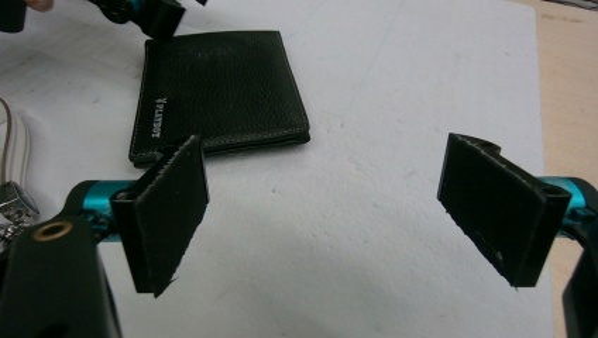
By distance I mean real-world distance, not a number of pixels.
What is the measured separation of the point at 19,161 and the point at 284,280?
15.0cm

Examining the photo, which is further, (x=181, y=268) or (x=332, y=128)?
(x=332, y=128)

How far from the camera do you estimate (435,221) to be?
0.15m

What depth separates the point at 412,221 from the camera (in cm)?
15.3

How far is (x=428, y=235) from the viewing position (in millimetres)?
149

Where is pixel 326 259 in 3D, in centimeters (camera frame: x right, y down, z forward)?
(1.3, 4.2, 14.0)

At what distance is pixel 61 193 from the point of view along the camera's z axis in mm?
156

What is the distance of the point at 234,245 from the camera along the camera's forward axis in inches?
5.61

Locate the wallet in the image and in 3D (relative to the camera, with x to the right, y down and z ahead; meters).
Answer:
[217,90], at (-0.049, -0.047, 0.186)

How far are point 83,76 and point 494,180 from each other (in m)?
0.25

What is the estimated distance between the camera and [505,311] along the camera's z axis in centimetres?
12.8

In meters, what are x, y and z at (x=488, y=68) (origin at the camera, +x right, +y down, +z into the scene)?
(0.149, -0.079, 0.238)

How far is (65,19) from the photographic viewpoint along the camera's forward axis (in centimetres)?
26.2

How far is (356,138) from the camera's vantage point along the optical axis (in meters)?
0.19

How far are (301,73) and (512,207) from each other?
17.8 cm

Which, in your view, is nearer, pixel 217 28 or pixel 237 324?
pixel 237 324

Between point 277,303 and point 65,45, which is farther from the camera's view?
point 65,45

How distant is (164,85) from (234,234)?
0.11 meters
